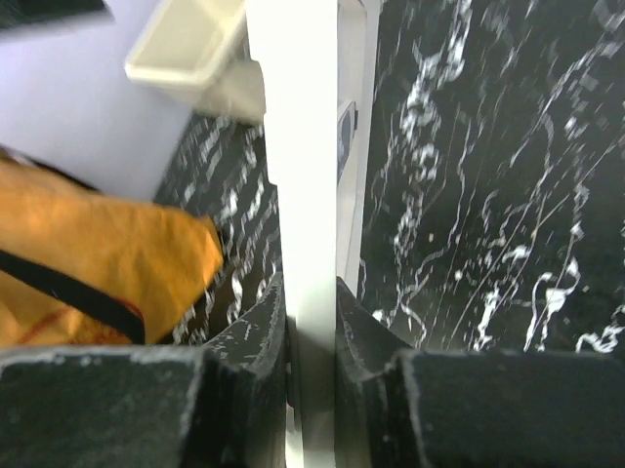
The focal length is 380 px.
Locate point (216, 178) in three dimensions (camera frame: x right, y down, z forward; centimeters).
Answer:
(-16.7, -9.9, 63.7)

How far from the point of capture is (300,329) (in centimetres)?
9.6

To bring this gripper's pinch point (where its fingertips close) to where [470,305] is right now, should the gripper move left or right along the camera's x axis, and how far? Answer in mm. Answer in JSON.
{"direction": "right", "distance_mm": 140}

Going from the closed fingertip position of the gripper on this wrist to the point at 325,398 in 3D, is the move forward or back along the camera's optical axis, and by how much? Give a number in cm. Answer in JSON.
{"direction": "back", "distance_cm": 4.8}

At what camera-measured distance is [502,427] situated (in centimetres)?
3.0

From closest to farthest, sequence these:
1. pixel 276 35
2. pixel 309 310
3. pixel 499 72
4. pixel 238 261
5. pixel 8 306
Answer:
pixel 276 35 → pixel 309 310 → pixel 8 306 → pixel 499 72 → pixel 238 261

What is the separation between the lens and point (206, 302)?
1.782 feet

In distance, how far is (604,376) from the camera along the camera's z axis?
3.3 cm

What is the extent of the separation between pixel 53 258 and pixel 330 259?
439mm

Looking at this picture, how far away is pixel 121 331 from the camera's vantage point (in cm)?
44.7

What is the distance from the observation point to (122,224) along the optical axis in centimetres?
47.0

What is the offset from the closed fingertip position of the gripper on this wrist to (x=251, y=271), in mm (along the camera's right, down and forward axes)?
(-85, 25, 364)

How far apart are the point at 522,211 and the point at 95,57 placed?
720 mm

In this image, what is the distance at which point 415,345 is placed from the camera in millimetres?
357

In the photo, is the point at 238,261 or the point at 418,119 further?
the point at 238,261

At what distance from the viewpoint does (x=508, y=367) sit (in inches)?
1.31

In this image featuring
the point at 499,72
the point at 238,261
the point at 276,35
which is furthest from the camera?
the point at 238,261

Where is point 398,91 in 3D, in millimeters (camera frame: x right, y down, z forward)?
(104, -186, 480)

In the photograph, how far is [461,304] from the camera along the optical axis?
1.138 feet

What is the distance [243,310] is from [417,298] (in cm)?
23.1

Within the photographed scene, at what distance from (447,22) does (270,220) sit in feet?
1.113

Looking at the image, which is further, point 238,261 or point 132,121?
point 132,121

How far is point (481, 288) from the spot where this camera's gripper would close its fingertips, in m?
0.246

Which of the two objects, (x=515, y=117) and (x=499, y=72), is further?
(x=499, y=72)

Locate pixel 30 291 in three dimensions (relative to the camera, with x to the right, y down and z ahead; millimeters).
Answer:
(-288, 53, 382)

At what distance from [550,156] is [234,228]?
40.4 cm

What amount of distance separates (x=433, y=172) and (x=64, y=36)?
638 mm
